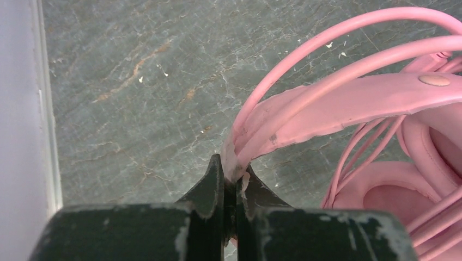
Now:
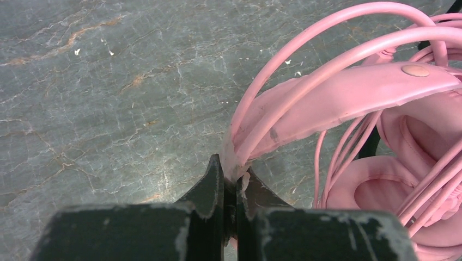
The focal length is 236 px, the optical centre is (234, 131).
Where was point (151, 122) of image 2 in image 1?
[207, 128]
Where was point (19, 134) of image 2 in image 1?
[112, 153]
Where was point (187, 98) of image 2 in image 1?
[235, 101]
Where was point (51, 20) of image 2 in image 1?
[119, 59]
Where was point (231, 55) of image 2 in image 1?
[270, 52]
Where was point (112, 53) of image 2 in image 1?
[167, 74]
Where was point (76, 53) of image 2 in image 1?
[140, 80]
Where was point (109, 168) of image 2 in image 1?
[179, 172]
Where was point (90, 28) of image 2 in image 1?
[147, 57]
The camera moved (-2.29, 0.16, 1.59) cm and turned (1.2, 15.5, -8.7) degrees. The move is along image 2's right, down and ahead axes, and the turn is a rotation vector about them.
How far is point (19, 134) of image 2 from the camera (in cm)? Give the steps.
Match in image 1: (112, 153)
Lens distortion: small
Without the rotation = (112, 153) rotated by (-1.2, -15.5, 8.7) degrees = (12, 135)
Disparity in x = 12 - 19 = -7 px, too small to triangulate
Estimated depth ≈ 31.5 cm
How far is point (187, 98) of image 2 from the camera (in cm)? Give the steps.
Match in image 1: (235, 101)
Lens distortion: small
Without the rotation = (235, 101) rotated by (-1.2, -15.5, 8.7) degrees = (174, 101)
Disparity in x = 174 - 187 = -13 px
Pixels from centre = 174 - 234 = -60 px
Depth = (focal length * move right - pixels from centre * move ahead) / disparity = (236 * (-2.29) - (-60) * 1.59) / (-13) = (-540.44 - (-95.4)) / (-13) = -445.04 / (-13) = 34.2 cm
